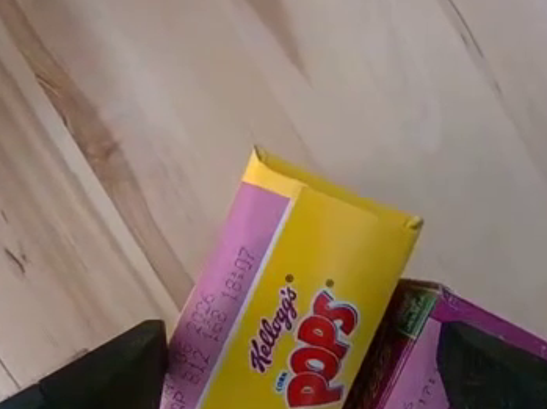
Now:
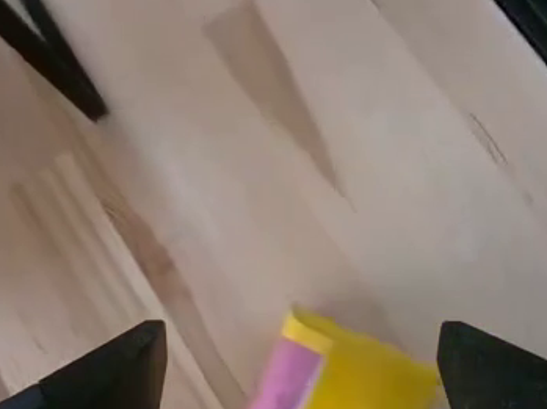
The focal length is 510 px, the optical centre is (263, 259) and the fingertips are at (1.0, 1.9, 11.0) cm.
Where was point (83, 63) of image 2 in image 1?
out of view
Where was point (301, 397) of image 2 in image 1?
[267, 244]
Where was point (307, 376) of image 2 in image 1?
[273, 222]
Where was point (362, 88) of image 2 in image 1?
out of view
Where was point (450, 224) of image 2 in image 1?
[417, 115]
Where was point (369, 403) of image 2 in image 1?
[339, 256]
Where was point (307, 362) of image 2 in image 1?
[273, 206]
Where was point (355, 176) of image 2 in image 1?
[321, 60]
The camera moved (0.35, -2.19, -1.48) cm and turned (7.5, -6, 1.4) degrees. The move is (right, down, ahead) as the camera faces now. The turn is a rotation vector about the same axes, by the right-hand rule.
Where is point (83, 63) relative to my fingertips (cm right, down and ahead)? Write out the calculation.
Match in image 1: out of view, so can't triangulate
Depth by eye ≈ 27.9 cm
Right of the camera = (x − centre x) × depth / focal length = (83 − 263) × 27.9 / 510 = -9.8 cm
Down from the camera = (y − centre y) × depth / focal length = (63 − 259) × 27.9 / 510 = -10.7 cm
Offset = (right, down, depth) − fingertips = (-9.8, -10.7, 27.9) − (1.0, 1.9, 11.0) = (-10.8, -12.6, 16.9) cm
Between the fingers? no
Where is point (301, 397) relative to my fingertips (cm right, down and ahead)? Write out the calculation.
Match in image 1: (267, 244)
Lens distortion: small
Without the rotation = (267, 244) rotated by (-7.5, 6, -1.4) degrees = (321, 310)
Parallax in y = 310 − 397 = -87 px
Pixels from centre = 310 − 259 = 51 px
Depth = (focal length × move down − pixels from centre × move ahead) / parallax = (510 × (-2.19) − 51 × (-1.48)) / (-87) = (-1116.9 − (-75.48)) / (-87) = -1041.42 / (-87) = 12.0 cm
Right of the camera = (x − centre x) × depth / focal length = (301 − 263) × 12.0 / 510 = 0.9 cm
Down from the camera = (y − centre y) × depth / focal length = (397 − 259) × 12.0 / 510 = 3.2 cm
Offset = (right, down, depth) − fingertips = (0.9, 3.2, 12.0) − (1.0, 1.9, 11.0) = (-0.1, 1.3, 1.0) cm
Between the fingers? maybe
